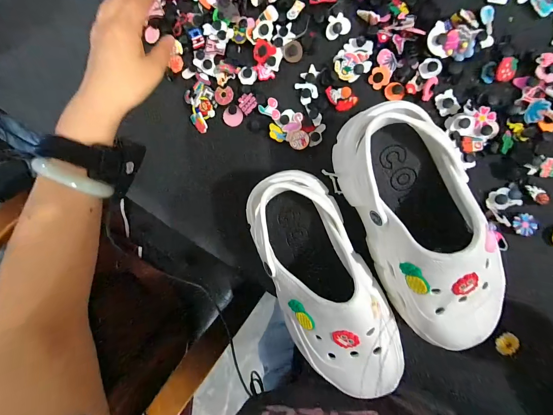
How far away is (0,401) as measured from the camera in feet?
0.68

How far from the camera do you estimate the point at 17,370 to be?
0.721 feet

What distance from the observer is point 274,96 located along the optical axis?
1.148ft

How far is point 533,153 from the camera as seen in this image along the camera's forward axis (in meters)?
0.30

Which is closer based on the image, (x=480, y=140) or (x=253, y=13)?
(x=480, y=140)

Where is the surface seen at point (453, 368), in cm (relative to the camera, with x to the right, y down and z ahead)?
(24.1, 21.8, 37.3)

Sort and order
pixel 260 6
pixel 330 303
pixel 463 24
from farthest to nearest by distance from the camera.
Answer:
pixel 260 6 → pixel 463 24 → pixel 330 303

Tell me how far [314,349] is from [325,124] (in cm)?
25.8

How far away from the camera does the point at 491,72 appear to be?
0.31 meters

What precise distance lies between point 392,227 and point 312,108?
0.598 ft

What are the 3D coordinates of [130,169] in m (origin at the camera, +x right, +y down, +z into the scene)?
(-0.173, -0.045, 0.323)

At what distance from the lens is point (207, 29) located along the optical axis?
1.153ft

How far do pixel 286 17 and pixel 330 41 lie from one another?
62 mm

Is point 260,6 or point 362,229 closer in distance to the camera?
point 362,229

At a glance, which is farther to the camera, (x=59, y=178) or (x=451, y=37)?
(x=451, y=37)

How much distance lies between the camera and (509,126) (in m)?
0.31

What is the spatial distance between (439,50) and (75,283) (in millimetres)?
459

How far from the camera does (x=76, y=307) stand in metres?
0.27

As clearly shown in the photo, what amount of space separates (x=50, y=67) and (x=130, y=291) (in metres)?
0.58

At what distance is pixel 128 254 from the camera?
798mm

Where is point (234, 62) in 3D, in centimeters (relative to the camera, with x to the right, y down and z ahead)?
(-5.4, -18.6, 35.2)

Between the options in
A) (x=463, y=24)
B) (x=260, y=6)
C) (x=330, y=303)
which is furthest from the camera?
(x=260, y=6)

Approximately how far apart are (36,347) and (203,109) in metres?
0.30
